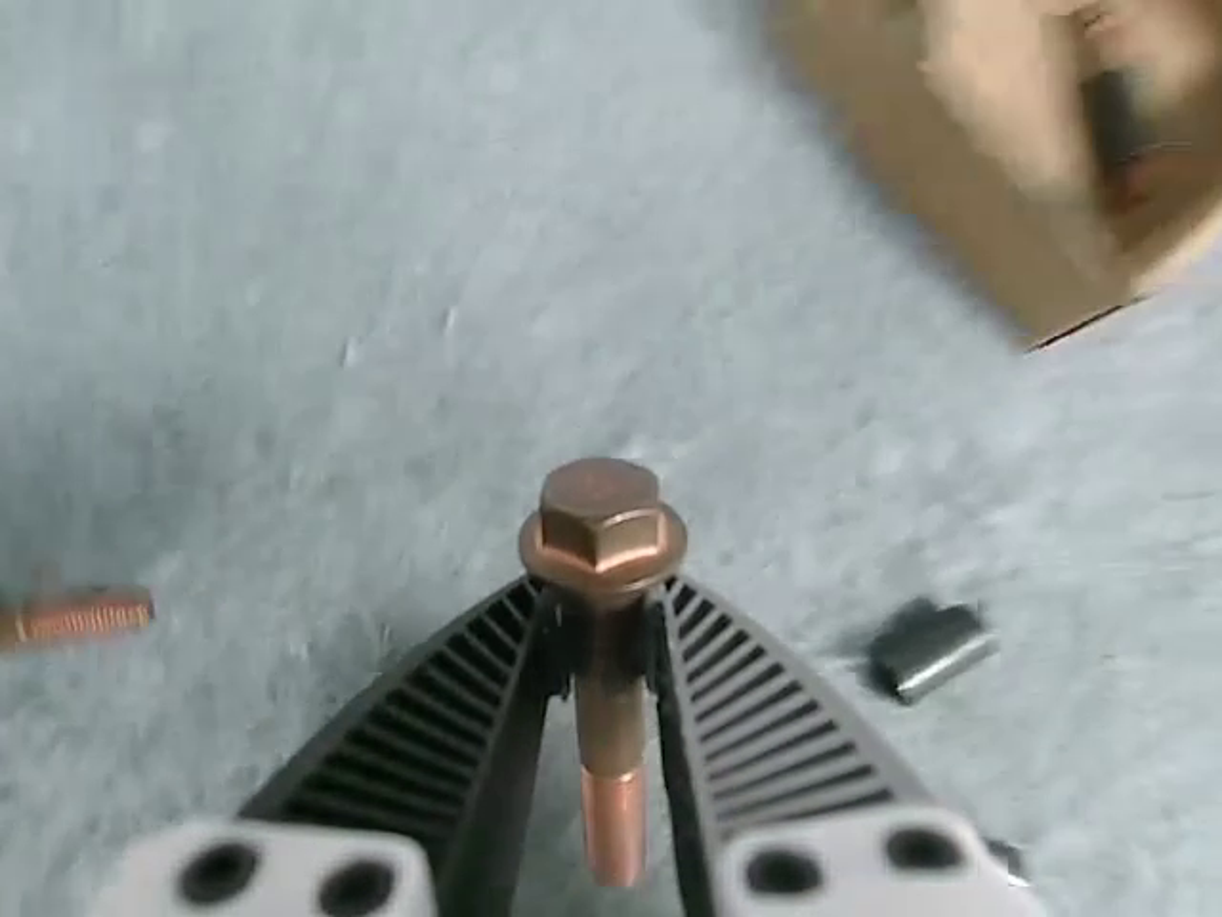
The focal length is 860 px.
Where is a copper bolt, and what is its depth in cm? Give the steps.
Pixel: (96, 612)
Opposite edges: (71, 592), (79, 639)
Size in the image = sqrt((79 - 71)^2 + (639 - 592)^2) = 48 px
Actual size: about 1.2 cm
Depth = focal length * actual size / size in the image = 860 * 1.2 / 48 = 21.5 cm
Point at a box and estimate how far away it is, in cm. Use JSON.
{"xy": [957, 94], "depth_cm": 25.2}
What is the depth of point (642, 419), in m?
0.264
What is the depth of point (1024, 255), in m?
0.270
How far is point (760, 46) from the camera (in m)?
0.294
